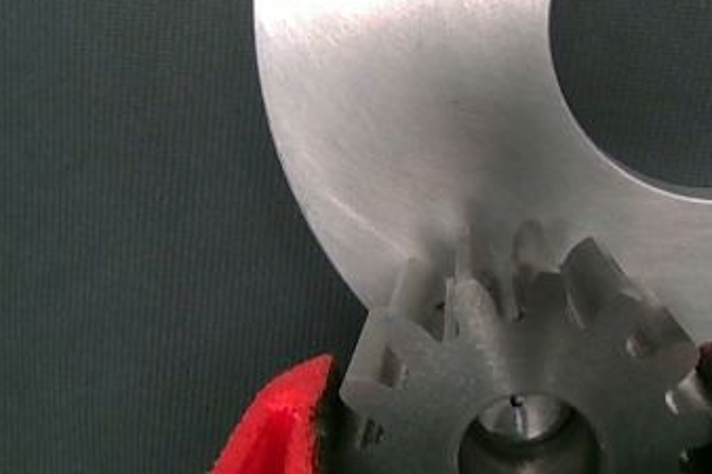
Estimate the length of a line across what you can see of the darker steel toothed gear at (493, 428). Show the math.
Actual span ≈ 3.5 cm
Opposite edges: (352, 416), (694, 446)
Span in the image = √((694 − 352)² + (446 − 416)²) = 343 px
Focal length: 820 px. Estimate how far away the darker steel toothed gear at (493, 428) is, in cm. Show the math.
Distance = focal length × actual span ÷ span in the image = 820 × 3.5 ÷ 343 = 8.4 cm
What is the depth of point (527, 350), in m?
0.08
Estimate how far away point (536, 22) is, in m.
0.12
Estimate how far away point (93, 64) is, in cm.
13.0
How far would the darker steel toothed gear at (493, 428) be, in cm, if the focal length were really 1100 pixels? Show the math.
Distance = focal length × actual span ÷ span in the image = 1100 × 3.5 ÷ 343 = 11.2 cm
